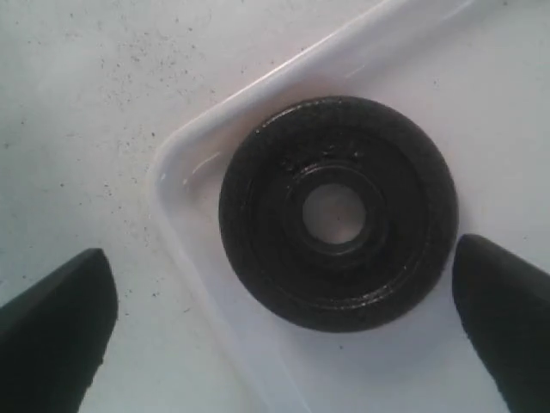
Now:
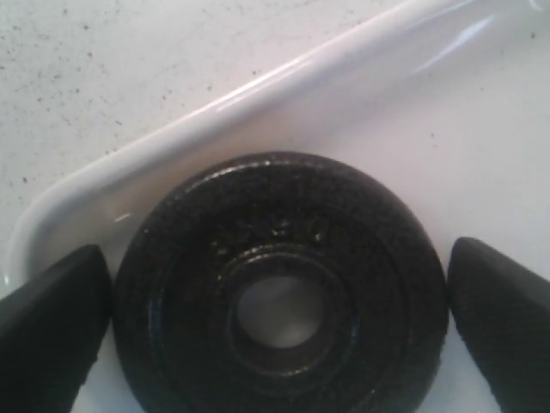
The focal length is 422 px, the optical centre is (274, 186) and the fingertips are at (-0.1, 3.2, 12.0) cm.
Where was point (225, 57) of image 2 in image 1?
[282, 40]
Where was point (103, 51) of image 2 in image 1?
[202, 43]
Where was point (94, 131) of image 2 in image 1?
[197, 97]
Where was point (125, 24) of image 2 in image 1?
[215, 25]
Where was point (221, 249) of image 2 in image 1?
[288, 167]
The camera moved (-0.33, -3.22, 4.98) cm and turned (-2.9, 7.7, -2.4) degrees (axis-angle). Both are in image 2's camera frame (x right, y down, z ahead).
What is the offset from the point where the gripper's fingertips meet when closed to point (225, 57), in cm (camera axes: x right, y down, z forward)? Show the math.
Same point in image 1: (282, 40)
Lens distortion: small
Without the rotation = (282, 40) rotated by (2.9, -7.7, 2.4) degrees = (231, 14)
Shift in y = 14 - 57 = -43 px
Pixels from centre = 14 - 186 = -172 px
Depth = (focal length × move down - pixels from centre × move ahead) / shift = (422 × (-3.22) - (-172) × 4.98) / (-43) = (-1358.84 - (-856.56)) / (-43) = -502.28 / (-43) = 11.7 cm
Right of the camera = (x - centre x) × depth / focal length = (225 - 274) × 11.7 / 422 = -1.4 cm
Down from the camera = (y - centre y) × depth / focal length = (57 - 186) × 11.7 / 422 = -3.6 cm
From the fingertips = (right, down, depth) - fingertips = (-1.4, -3.6, 11.7) - (-0.1, 3.2, 12.0) = (-1.3, -6.8, -0.3) cm
Between the fingers? no
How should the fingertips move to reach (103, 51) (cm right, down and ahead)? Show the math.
Same point in image 1: (202, 43)
Lens distortion: small
Without the rotation = (202, 43) rotated by (2.9, -7.7, 2.4) degrees = (147, 9)
Shift in x = 147 - 103 = 44 px
Pixels from centre = 147 - 274 = -127 px
Depth = (focal length × move right - pixels from centre × move ahead) / shift = (422 × (-0.33) - (-127) × 4.98) / 44 = (-139.26 - (-632.46)) / 44 = 493.2 / 44 = 11.2 cm
Right of the camera = (x - centre x) × depth / focal length = (103 - 274) × 11.2 / 422 = -4.5 cm
Down from the camera = (y - centre y) × depth / focal length = (51 - 186) × 11.2 / 422 = -3.6 cm
From the fingertips = (right, down, depth) - fingertips = (-4.5, -3.6, 11.2) - (-0.1, 3.2, 12.0) = (-4.4, -6.8, -0.8) cm
Between the fingers? no
